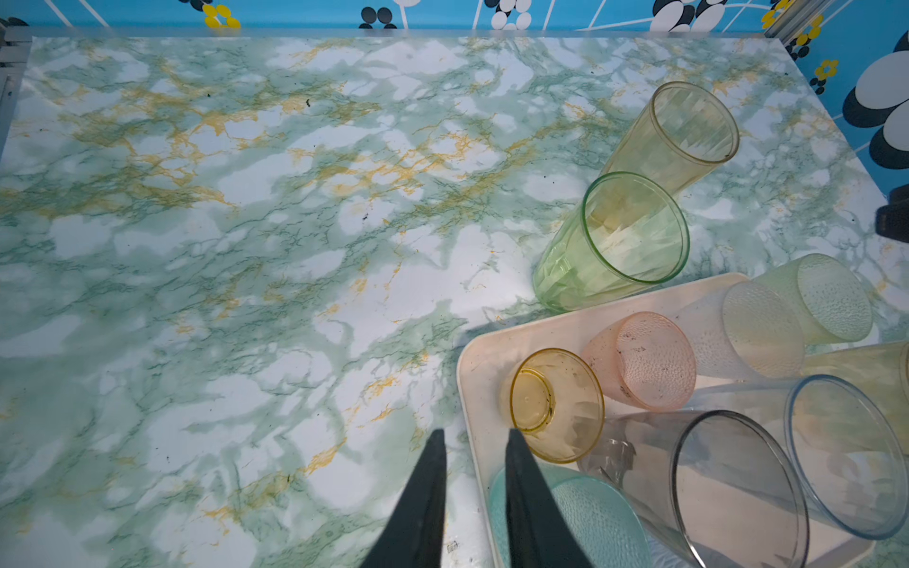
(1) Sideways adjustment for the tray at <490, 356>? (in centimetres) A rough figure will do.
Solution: 2 cm right
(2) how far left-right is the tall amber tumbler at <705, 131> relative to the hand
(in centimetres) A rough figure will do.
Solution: 22 cm right
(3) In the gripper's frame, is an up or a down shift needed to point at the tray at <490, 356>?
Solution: down
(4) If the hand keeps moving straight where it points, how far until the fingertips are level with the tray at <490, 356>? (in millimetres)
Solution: 181 mm
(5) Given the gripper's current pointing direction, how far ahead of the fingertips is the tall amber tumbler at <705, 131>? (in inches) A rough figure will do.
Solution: 10 in
